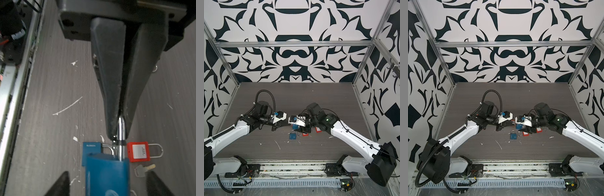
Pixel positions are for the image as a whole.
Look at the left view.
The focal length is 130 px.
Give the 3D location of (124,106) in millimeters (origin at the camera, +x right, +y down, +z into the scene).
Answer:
(20, 7, 96)

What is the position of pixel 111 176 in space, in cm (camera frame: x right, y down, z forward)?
(1.0, 5.3, 8.7)

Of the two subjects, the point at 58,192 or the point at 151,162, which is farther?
the point at 151,162

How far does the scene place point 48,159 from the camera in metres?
0.264

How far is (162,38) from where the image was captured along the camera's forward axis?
83 mm

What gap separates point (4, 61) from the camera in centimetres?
32.7

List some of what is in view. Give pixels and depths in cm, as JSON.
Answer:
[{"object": "shackle", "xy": [121, 127], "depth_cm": 9.6}]

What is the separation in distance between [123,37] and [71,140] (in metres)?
0.247

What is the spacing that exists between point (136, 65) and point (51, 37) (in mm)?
369

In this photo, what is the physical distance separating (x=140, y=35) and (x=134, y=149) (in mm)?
241

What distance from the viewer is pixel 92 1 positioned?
0.082 metres

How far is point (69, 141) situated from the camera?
0.281m

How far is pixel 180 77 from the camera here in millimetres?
396

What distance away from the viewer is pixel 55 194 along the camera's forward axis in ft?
0.232

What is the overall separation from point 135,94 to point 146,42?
0.111 ft

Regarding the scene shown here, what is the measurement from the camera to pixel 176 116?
33.7cm

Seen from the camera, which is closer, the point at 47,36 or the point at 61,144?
the point at 61,144

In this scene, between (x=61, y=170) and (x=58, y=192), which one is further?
(x=61, y=170)
